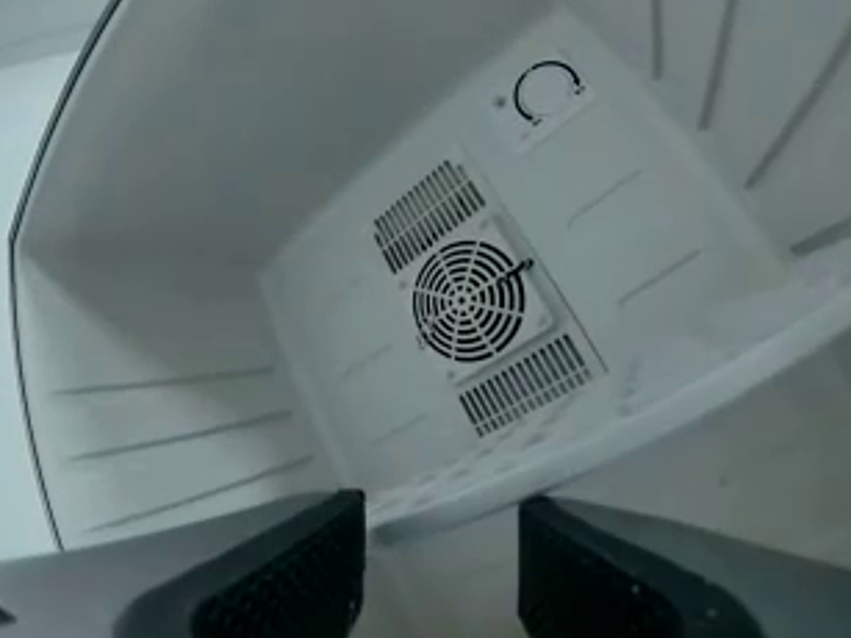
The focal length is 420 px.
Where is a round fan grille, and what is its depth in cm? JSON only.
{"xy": [467, 287], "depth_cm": 26.6}
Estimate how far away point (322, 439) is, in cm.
32.0
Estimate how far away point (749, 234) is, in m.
0.195
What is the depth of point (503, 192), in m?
0.266
